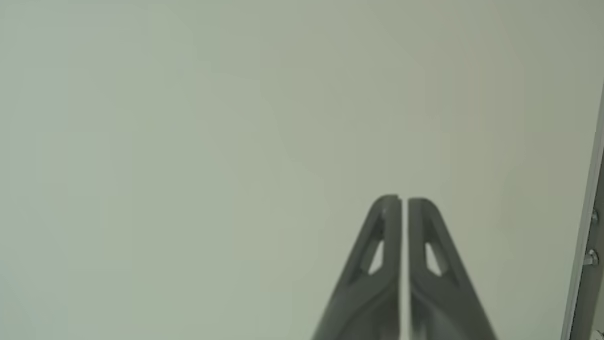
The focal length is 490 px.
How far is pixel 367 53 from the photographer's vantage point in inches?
29.06

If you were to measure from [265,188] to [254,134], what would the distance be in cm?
9.9

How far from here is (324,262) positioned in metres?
0.915

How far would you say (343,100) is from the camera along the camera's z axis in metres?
0.775

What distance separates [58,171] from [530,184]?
2.595 feet

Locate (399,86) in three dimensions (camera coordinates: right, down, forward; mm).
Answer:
(152, -130, 757)

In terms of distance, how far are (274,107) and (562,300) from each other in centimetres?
69.2

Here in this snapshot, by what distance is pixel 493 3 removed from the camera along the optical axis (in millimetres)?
686

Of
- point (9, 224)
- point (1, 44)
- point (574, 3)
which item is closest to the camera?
point (574, 3)

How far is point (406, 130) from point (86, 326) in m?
0.728

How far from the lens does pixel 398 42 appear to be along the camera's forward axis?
0.727 meters

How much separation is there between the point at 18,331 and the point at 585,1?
117.6cm

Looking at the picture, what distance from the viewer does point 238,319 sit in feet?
3.270

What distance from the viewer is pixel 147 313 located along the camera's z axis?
3.283 feet

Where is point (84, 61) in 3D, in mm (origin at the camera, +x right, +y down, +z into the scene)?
(-314, -158, 778)

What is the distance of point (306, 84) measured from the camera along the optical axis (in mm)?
769

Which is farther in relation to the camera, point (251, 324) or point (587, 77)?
point (251, 324)

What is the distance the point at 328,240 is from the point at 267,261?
0.396ft

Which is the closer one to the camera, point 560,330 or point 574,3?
point 574,3

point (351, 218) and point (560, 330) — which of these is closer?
point (351, 218)

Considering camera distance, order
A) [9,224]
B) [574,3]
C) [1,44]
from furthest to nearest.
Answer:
[9,224] → [1,44] → [574,3]

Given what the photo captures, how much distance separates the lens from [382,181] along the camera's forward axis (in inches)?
32.81

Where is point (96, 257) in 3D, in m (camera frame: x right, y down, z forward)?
(-0.361, 0.157, 0.946)
